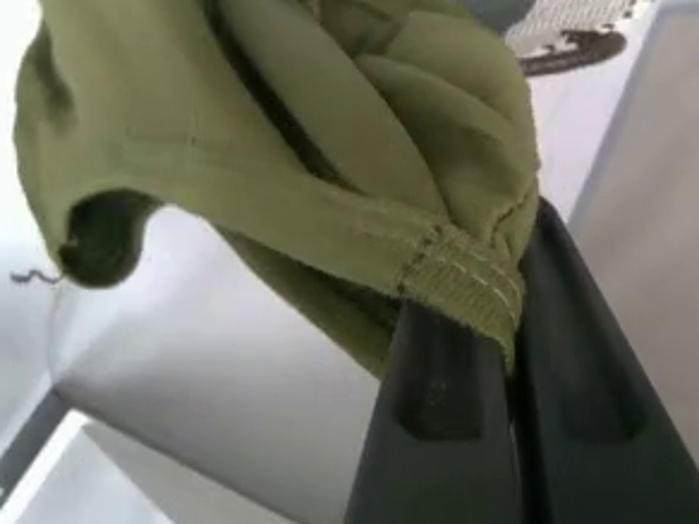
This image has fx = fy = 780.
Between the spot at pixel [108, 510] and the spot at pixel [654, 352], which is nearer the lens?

spot at pixel [108, 510]

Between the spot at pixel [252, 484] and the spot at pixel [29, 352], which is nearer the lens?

spot at pixel [29, 352]

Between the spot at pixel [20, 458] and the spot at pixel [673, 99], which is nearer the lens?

spot at pixel [20, 458]

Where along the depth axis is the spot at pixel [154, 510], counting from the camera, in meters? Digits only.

0.652

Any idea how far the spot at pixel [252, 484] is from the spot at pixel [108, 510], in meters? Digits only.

0.295

